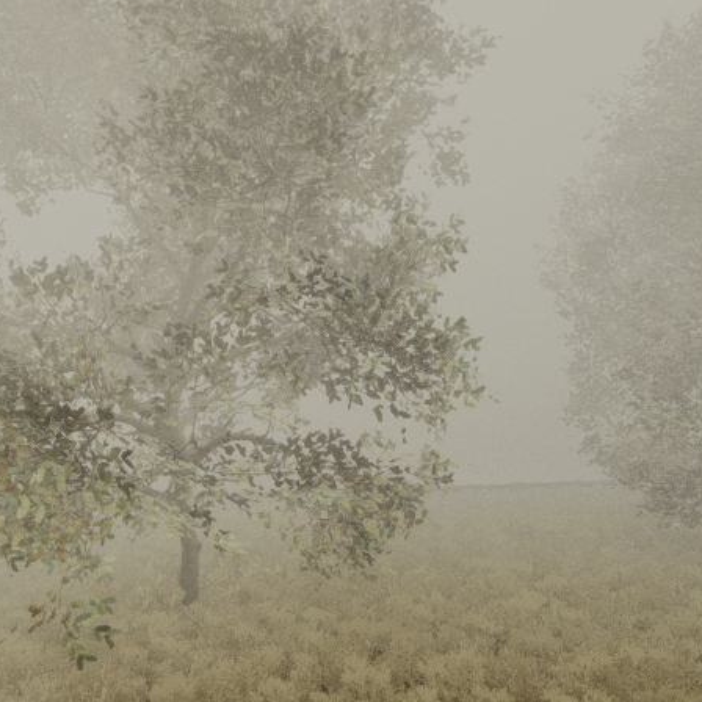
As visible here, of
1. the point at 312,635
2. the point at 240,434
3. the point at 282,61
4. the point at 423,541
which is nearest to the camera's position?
the point at 282,61

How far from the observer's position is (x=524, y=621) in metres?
9.35

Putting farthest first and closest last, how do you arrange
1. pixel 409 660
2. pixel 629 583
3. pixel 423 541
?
pixel 423 541 → pixel 629 583 → pixel 409 660

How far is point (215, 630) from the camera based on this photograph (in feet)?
29.5

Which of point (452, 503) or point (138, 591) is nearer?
point (138, 591)

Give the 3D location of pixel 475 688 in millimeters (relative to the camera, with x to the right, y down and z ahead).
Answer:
(1670, 4657, 6918)

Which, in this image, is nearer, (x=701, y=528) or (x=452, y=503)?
(x=701, y=528)

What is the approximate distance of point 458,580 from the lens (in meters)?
11.8

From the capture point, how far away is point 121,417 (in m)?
9.50

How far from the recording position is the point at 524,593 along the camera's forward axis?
10805mm

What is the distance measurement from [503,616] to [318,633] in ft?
11.5

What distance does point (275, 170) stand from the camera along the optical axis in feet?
28.4

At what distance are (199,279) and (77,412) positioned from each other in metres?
7.50

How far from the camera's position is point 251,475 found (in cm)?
889

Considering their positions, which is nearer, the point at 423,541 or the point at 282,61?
the point at 282,61

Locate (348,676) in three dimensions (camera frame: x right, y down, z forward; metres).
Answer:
(-0.06, 4.42, 6.62)

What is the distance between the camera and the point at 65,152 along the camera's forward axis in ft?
36.0

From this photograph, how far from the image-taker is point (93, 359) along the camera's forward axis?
6546 mm

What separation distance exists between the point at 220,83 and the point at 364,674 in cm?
820

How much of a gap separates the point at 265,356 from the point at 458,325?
290 inches
